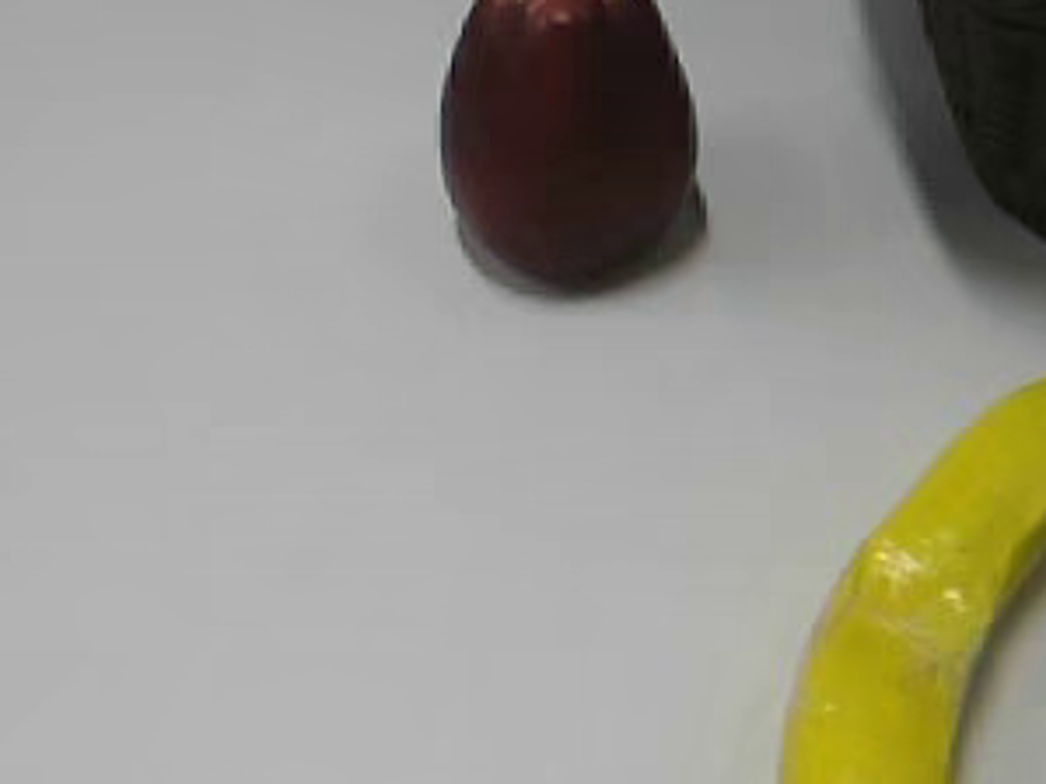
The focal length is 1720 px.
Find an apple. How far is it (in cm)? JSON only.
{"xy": [571, 106], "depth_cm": 43.3}
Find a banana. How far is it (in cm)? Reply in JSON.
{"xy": [925, 680], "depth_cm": 35.2}
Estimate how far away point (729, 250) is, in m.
0.473
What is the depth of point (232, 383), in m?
0.460
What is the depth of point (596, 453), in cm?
43.2
